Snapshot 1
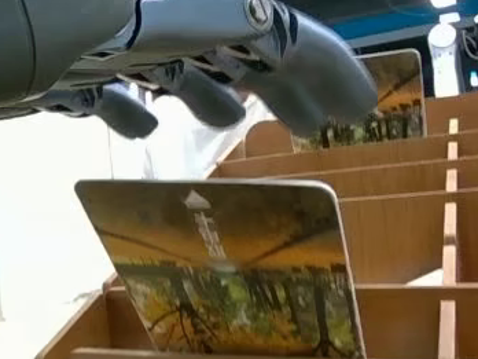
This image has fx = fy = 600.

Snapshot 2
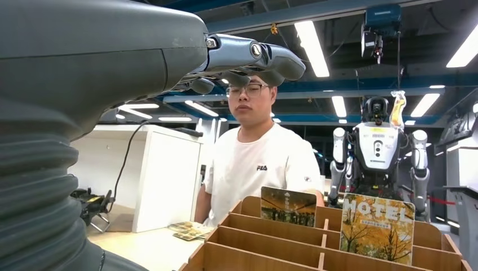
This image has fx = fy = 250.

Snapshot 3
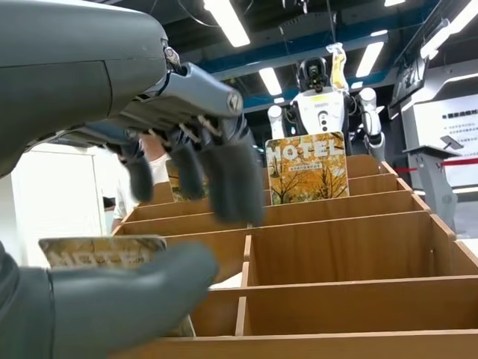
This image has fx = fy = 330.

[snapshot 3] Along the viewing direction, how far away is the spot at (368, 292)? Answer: 5.1 inches
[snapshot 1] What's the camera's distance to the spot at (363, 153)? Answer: 8.7 inches
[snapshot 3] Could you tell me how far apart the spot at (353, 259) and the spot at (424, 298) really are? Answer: 1.9 inches
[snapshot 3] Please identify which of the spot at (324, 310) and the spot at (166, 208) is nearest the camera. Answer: The spot at (324, 310)
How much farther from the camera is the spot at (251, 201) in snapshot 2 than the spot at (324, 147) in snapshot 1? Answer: 1.5 inches
